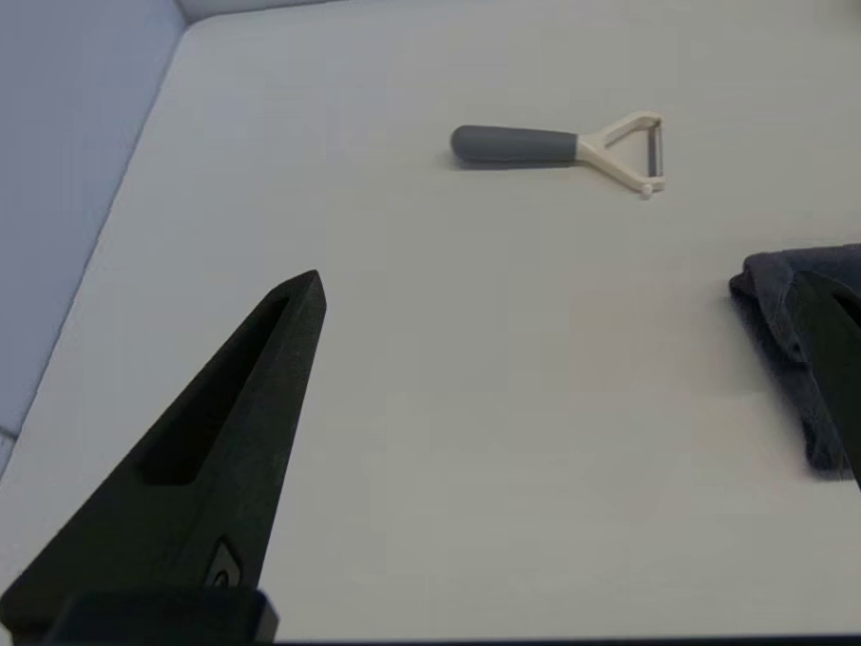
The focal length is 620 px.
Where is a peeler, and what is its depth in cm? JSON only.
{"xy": [560, 148], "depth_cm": 40.6}
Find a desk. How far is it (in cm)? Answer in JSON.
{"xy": [470, 395], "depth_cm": 33.4}
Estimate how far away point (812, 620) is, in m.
0.263
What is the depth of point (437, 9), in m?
0.527
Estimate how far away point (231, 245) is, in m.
0.407
